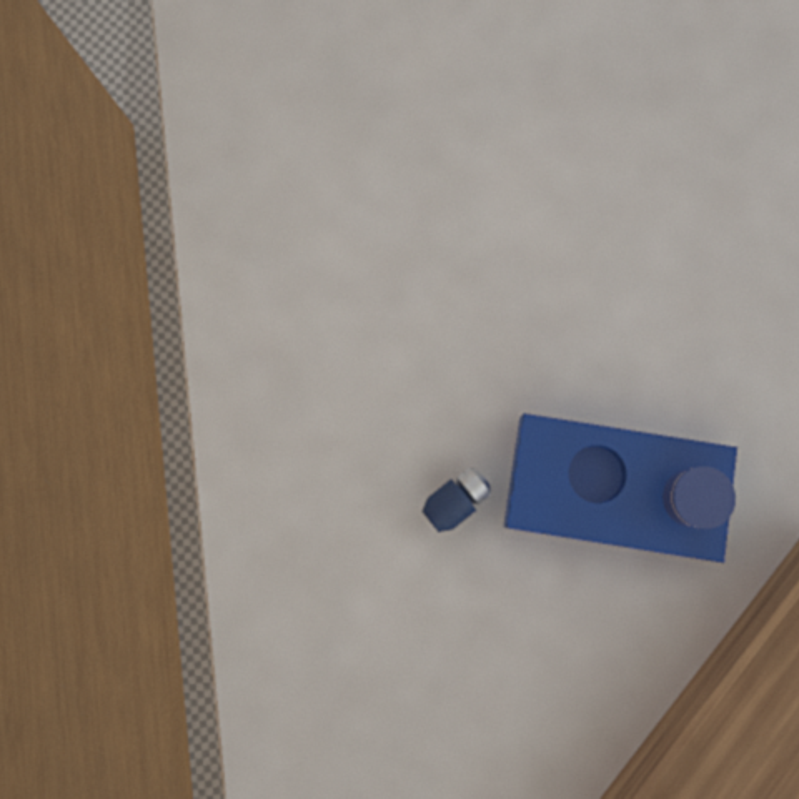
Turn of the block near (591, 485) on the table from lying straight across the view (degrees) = 9
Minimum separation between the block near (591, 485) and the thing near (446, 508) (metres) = 0.010
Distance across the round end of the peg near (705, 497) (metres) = 0.031
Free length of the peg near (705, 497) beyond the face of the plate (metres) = 0.022
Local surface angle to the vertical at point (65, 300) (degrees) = 0
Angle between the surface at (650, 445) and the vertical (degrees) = 90
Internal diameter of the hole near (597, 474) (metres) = 0.031
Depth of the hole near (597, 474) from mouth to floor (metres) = 0.012
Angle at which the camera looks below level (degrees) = 83
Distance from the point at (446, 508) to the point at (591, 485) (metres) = 0.080
